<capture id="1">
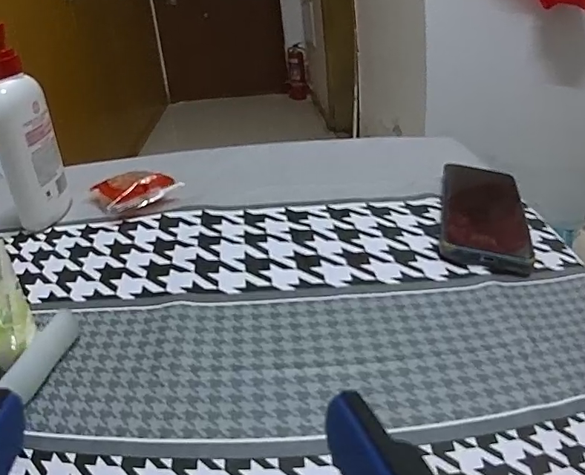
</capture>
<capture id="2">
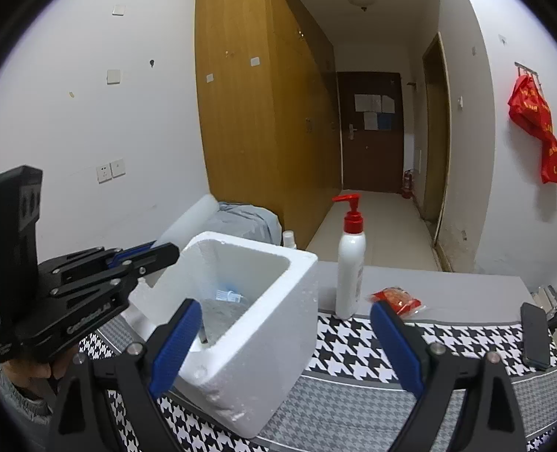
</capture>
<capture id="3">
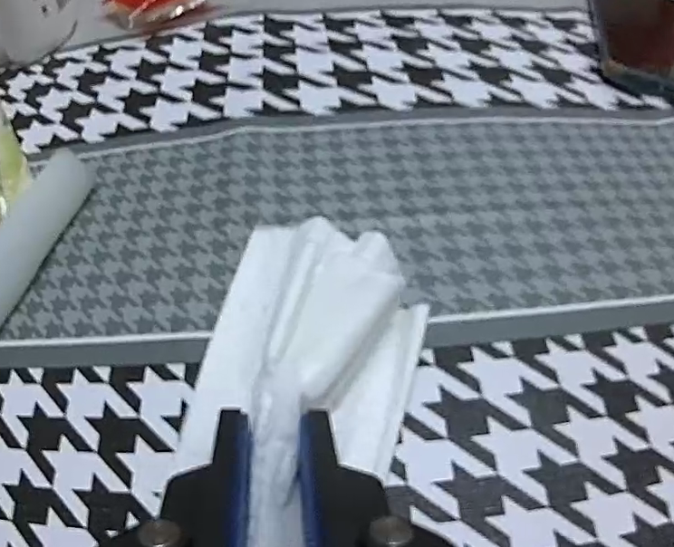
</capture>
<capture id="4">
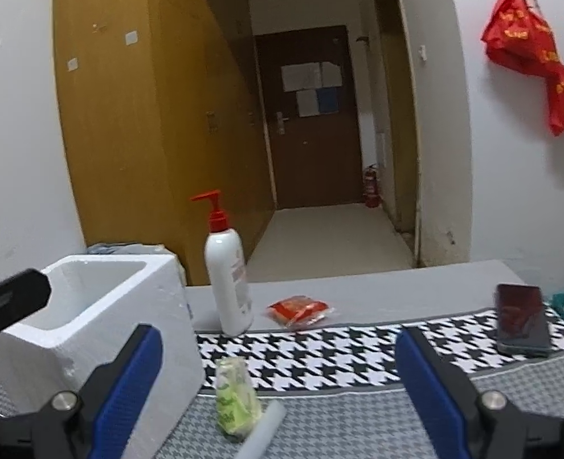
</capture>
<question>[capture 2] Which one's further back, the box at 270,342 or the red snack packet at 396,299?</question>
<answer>the red snack packet</answer>
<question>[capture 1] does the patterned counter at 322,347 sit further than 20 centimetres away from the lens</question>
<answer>yes</answer>
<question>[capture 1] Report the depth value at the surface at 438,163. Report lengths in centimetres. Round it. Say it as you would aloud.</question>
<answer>forty-eight centimetres</answer>
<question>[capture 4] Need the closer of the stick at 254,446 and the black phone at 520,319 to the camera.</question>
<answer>the stick</answer>
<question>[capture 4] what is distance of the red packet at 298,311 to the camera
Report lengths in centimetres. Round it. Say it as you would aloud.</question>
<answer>forty-eight centimetres</answer>
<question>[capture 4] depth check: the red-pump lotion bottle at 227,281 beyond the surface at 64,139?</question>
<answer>no</answer>
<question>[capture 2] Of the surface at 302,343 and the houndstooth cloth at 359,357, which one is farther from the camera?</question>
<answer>the houndstooth cloth at 359,357</answer>
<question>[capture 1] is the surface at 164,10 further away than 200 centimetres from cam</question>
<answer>yes</answer>
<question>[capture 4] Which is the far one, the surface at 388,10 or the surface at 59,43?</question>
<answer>the surface at 388,10</answer>
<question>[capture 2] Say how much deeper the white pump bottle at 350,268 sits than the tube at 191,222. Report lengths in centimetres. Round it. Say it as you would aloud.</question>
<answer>eleven centimetres</answer>
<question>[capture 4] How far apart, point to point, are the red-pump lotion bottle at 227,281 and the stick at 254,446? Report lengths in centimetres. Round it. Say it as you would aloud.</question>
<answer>twenty-three centimetres</answer>
